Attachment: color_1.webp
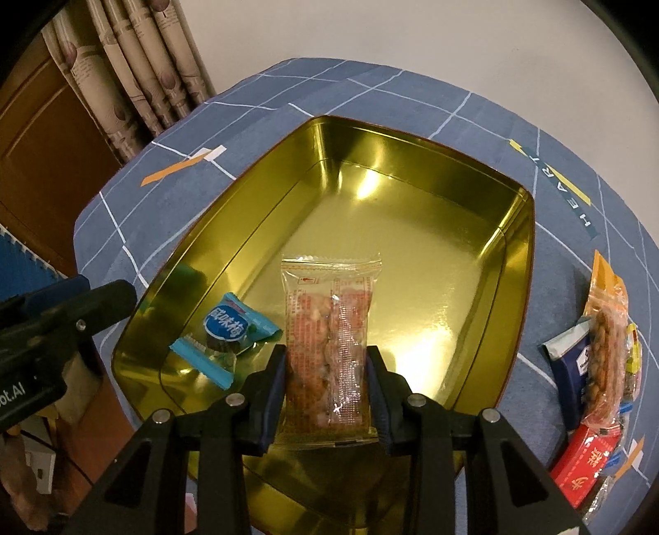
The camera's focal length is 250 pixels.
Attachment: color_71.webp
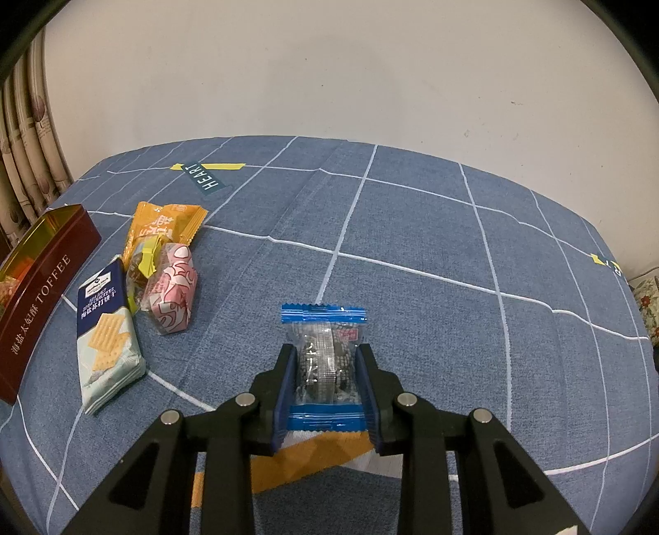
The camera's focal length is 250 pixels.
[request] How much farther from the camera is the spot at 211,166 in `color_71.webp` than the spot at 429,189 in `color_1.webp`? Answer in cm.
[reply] 11.7 cm.
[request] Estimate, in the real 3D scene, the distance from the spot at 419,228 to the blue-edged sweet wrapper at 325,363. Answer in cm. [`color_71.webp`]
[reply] Roughly 14.8 cm.
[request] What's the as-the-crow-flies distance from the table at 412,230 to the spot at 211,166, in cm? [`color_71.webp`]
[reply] Roughly 27.5 cm.
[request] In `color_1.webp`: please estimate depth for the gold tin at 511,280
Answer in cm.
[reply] Roughly 12.1 cm.
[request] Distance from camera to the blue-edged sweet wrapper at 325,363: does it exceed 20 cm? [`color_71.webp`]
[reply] No.
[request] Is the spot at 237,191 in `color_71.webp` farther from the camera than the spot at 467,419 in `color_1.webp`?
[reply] Yes.
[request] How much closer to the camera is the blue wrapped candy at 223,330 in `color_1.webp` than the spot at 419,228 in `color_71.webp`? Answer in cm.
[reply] 7.1 cm.
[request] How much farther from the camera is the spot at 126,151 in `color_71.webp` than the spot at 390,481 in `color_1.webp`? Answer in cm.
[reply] 34.4 cm.
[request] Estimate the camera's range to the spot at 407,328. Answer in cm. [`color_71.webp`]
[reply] Roughly 13.9 cm.
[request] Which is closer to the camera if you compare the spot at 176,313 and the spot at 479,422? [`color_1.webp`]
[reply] The spot at 479,422.
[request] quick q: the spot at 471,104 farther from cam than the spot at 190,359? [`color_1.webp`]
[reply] Yes.
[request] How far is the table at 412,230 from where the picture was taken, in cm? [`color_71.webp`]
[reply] Roughly 19.7 cm.
